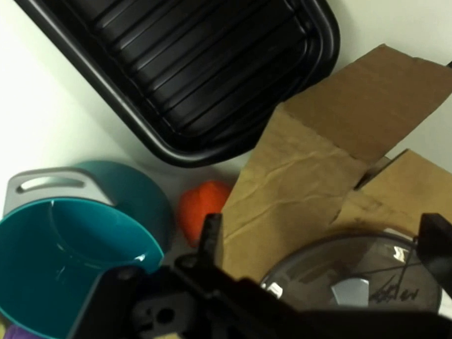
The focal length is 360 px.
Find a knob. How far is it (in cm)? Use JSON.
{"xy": [349, 292], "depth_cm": 19.5}
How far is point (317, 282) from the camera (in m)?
0.190
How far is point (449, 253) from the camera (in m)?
0.134
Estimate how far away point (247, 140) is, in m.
0.262
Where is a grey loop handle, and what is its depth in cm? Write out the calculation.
Location: (93, 190)
Edge pixels: (6, 194), (98, 185)
Apparent span = sqrt((98 - 6)^2 + (194 - 185)^2) = 92 px
Physical span: about 5.2 cm
Distance = focal length * physical span / apparent span = 360 * 5.2 / 92 = 20.3 cm
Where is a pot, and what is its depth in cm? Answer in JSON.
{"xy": [69, 262], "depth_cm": 30.1}
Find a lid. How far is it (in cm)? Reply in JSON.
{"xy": [351, 269], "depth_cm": 19.3}
